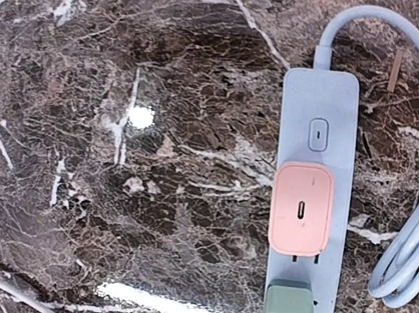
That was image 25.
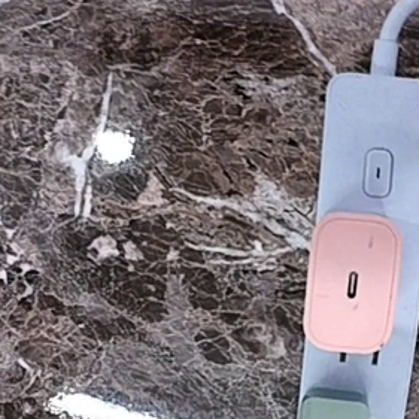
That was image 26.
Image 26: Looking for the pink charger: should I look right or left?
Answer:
right
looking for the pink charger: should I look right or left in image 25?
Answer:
right
